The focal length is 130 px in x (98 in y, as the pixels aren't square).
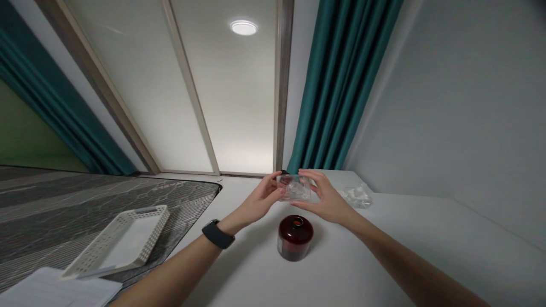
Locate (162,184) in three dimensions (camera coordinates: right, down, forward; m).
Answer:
(-0.746, 0.257, 0.911)

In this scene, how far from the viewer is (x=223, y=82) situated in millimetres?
1160

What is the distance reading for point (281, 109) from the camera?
1121mm

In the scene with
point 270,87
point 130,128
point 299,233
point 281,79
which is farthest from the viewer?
point 130,128

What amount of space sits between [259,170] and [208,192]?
101.7cm

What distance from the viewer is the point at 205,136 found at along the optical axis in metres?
1.538

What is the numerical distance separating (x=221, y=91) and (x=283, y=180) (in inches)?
51.05

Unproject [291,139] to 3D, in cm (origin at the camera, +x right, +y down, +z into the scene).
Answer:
(17.0, -18.9, 120.2)

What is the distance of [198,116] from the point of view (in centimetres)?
137.7

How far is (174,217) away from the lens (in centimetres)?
63.8

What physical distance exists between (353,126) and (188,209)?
1.294m

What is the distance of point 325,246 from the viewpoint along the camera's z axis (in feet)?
1.161

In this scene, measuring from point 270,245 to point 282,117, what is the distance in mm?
1111

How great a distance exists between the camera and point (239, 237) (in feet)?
1.172

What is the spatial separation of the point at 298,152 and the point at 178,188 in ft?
3.177

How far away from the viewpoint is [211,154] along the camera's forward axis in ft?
5.610

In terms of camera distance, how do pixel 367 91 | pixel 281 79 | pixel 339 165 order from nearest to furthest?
pixel 367 91 < pixel 281 79 < pixel 339 165

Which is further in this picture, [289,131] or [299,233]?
[289,131]

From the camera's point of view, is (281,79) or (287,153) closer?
(281,79)

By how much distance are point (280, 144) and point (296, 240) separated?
1.113m

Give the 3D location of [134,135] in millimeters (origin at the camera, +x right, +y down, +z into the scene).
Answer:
(-1601, -307, 1551)

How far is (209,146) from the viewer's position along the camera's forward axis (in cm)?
162.8
